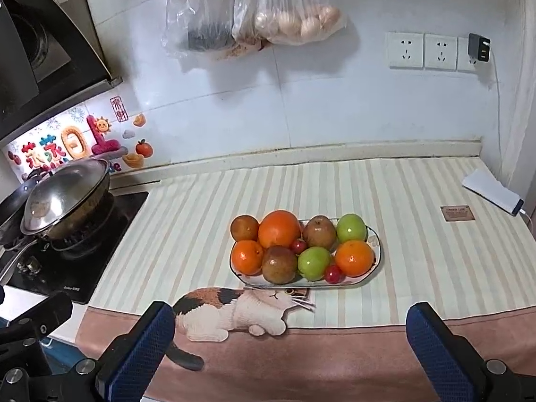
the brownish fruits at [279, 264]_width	5.6 centimeters
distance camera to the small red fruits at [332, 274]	46.0 centimeters
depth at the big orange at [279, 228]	50.7 centimeters
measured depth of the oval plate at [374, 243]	51.2 centimeters
